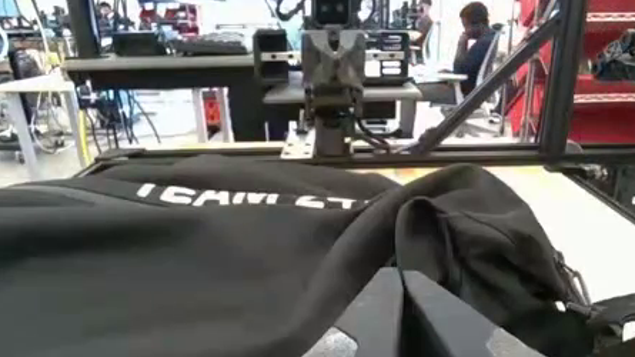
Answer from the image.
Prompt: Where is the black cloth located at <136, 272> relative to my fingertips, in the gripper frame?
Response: 15.4 centimetres to the left; 8.2 centimetres down; 16.6 centimetres forward.

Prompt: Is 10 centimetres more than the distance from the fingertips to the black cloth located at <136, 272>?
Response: No.

